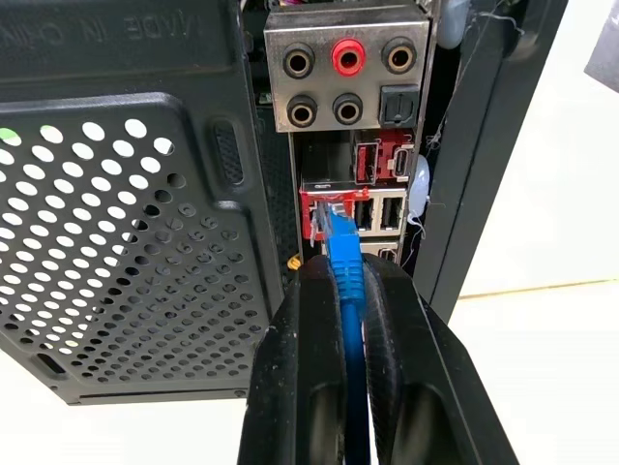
Of the two, the point at (223, 279) and the point at (24, 165), the farther is the point at (223, 279).
The USB sockets located at (388, 211) sits 120 mm from the camera.
From the look of it, the red-framed port located at (307, 215) is 119 mm from the camera.
